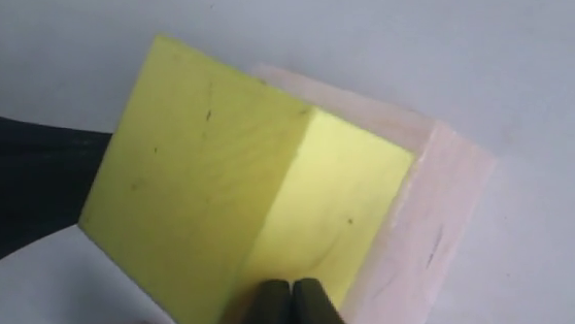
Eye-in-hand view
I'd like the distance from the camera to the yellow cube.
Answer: approx. 11.8 cm
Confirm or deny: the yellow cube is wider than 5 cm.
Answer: yep
